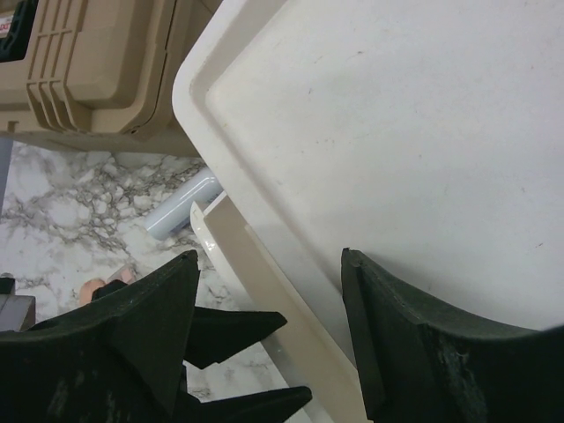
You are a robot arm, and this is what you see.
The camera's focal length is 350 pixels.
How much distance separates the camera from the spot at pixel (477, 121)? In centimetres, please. ~13.9 cm
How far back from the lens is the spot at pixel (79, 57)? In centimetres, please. ~29.6 cm
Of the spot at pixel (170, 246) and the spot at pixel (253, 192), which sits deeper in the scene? the spot at pixel (170, 246)
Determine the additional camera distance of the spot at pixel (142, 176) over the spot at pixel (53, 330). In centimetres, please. ~47.5 cm
